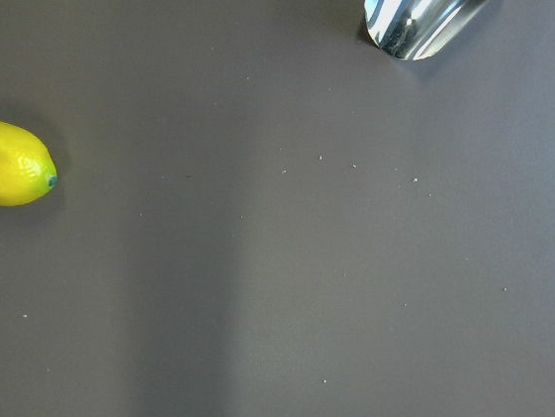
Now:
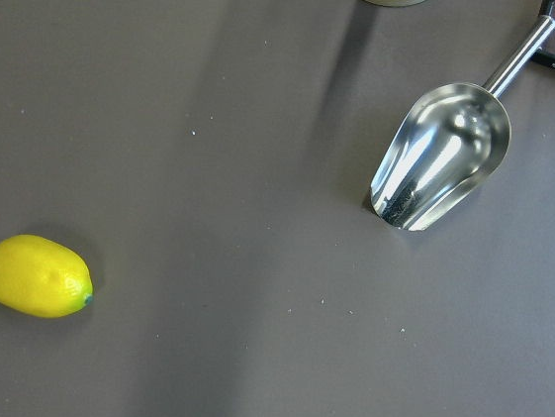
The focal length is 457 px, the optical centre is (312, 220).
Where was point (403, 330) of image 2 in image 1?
[415, 179]
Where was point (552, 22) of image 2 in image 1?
out of view
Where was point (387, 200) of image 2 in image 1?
[384, 28]
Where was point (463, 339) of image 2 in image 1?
[486, 182]
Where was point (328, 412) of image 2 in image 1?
[339, 276]
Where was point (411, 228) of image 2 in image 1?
[416, 57]
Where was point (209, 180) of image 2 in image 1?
[167, 26]
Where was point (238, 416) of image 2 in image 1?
[243, 289]
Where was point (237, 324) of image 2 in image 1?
[227, 192]
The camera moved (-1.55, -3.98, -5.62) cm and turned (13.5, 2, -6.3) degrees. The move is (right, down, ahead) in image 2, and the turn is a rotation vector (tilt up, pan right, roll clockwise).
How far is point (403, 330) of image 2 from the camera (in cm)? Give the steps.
Match in image 1: (415, 179)
Lens distortion: small
Corrected for the turn = (415, 179) rotated by (-13.5, -2, 6.3) degrees = (397, 298)
Shift in y = 298 - 330 = -32 px
Pixels from centre = 298 - 220 = 78 px
Depth = (focal length * move down - pixels from centre * move ahead) / shift = (457 * (-3.98) - 78 * (-5.62)) / (-32) = (-1818.86 - (-438.36)) / (-32) = -1380.5 / (-32) = 43.1 cm
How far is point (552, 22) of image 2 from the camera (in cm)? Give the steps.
Match in image 1: out of view, so can't triangulate
Depth: about 43.6 cm
